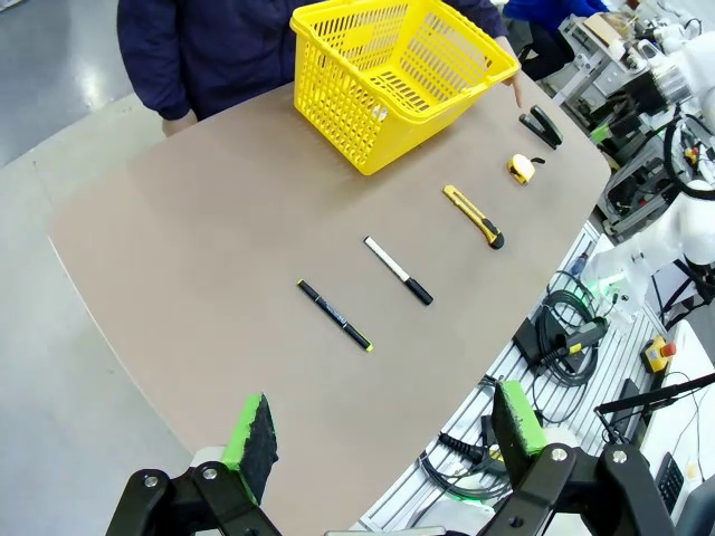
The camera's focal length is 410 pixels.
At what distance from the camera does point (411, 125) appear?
50.0 cm
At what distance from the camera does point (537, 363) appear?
78.0 cm
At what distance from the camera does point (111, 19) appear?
177.6 cm
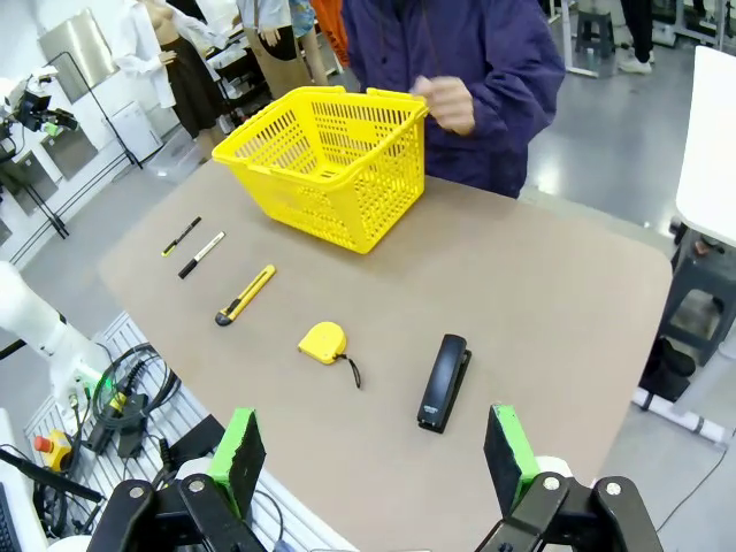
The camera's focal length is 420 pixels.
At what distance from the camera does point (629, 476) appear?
108.9 cm
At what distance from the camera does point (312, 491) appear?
48.0 cm
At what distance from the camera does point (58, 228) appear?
317.2 cm
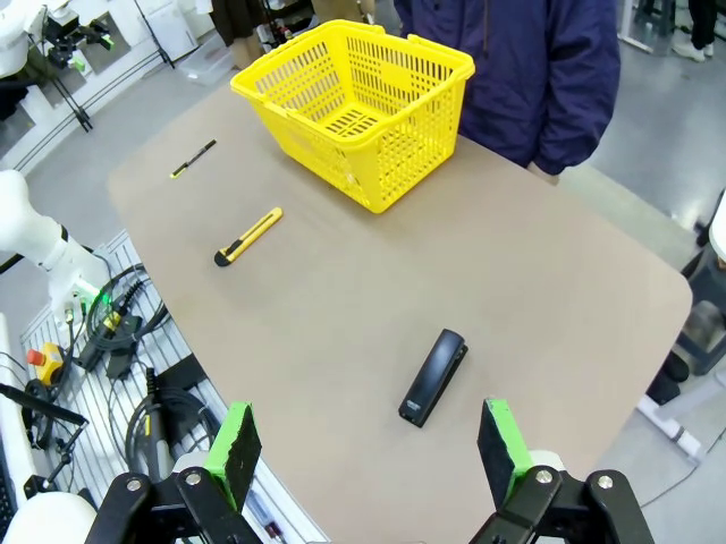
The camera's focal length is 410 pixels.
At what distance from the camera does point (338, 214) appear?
67.4 cm
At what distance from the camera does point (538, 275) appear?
54.4 cm
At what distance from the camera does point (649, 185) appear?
165.8 cm
